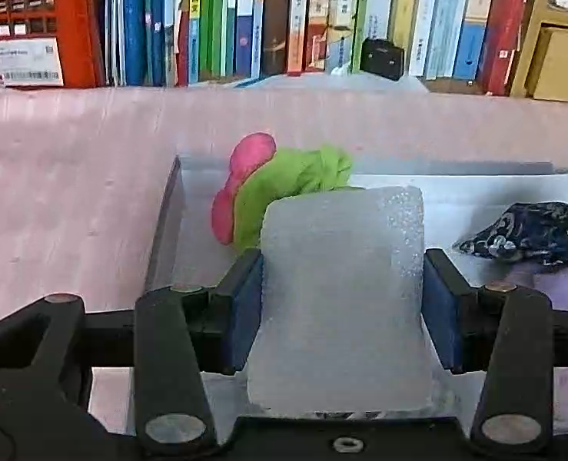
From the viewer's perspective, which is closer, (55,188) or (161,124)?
(55,188)

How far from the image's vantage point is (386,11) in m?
0.482

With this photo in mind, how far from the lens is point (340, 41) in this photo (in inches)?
19.24

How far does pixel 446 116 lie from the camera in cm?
45.7

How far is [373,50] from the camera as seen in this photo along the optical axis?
19.74 inches

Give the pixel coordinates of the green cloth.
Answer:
[301, 182]

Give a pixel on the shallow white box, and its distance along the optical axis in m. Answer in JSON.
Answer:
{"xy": [505, 190], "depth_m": 0.360}

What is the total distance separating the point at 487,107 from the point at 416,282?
38.2 cm

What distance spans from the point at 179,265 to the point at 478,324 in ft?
0.784

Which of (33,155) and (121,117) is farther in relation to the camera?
(121,117)

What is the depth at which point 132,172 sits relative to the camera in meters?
0.379

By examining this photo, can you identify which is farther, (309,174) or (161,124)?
(161,124)

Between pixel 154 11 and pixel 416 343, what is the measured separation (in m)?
0.379

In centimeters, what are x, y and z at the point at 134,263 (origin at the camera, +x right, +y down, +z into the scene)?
(-8.5, 2.0, 32.1)

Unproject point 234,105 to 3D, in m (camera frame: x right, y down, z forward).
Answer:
(-0.040, -0.099, 0.451)

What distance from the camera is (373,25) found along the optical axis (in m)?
0.492

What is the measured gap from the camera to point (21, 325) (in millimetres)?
89

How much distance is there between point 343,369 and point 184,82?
1.308 feet

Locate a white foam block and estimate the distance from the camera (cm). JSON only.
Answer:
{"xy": [343, 293], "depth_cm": 13.7}

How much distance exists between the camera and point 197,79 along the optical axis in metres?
0.490
